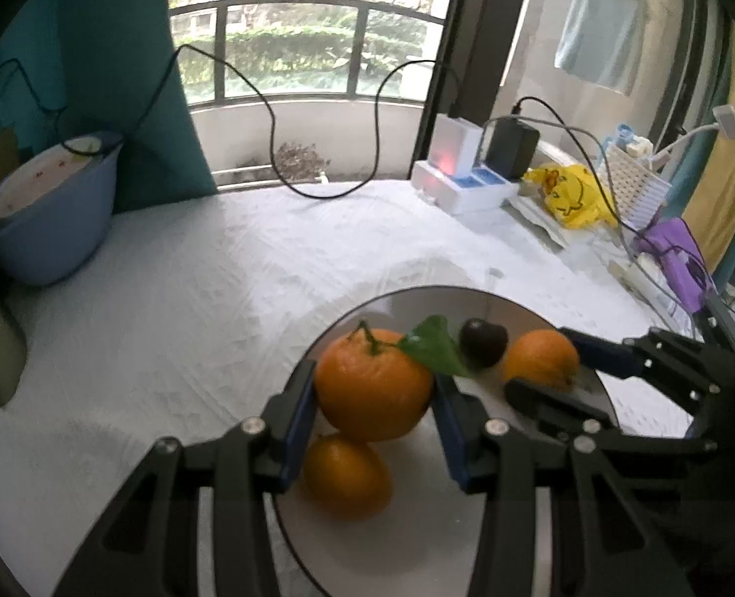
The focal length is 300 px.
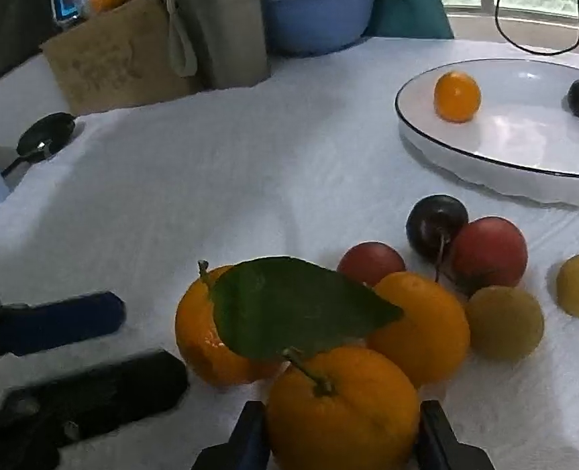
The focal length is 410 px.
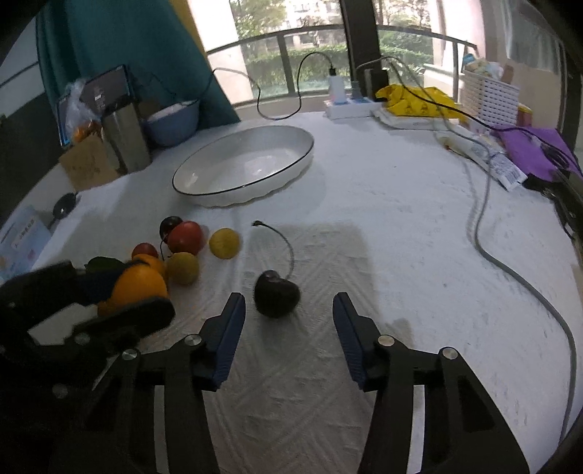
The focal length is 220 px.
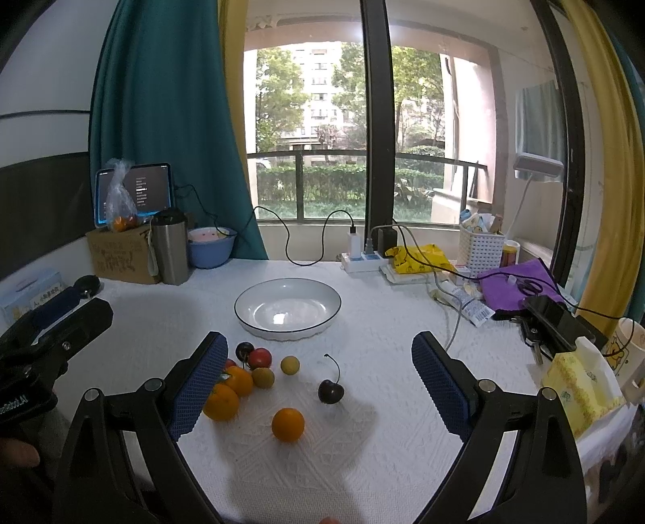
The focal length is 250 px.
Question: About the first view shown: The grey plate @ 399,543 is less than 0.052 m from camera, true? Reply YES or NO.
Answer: NO

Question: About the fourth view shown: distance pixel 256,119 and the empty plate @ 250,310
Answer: ~2.003 m

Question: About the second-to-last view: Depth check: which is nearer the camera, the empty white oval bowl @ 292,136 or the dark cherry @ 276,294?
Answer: the dark cherry

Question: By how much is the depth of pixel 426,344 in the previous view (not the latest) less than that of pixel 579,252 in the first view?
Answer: 0.169 m

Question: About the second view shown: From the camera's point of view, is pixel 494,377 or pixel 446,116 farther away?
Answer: pixel 446,116

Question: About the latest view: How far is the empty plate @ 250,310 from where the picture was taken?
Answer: ~0.407 m

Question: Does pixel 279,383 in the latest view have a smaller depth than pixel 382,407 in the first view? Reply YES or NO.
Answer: NO

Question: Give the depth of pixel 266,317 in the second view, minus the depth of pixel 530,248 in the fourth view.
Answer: -1.411 m

